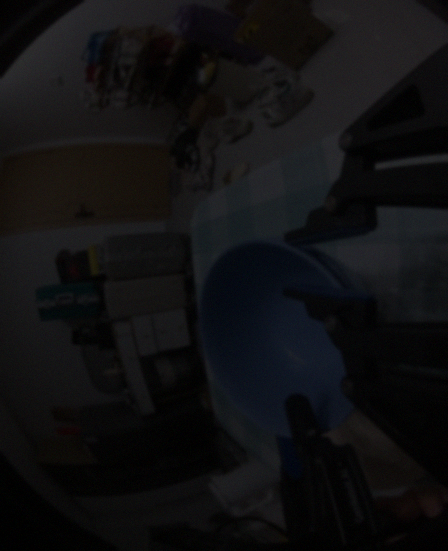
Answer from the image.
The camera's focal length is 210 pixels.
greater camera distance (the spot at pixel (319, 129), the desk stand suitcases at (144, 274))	the desk stand suitcases at (144, 274)
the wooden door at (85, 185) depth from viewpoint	2.02 m
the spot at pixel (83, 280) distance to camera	1.62 m
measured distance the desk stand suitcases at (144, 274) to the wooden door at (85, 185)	1.54 m
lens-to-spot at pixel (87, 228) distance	2.05 m
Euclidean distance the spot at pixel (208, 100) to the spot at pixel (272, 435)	1.81 m
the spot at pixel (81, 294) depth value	1.52 m
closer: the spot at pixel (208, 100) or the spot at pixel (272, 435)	the spot at pixel (272, 435)
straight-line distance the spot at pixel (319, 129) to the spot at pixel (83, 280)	2.16 m
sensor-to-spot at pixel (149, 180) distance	2.50 m
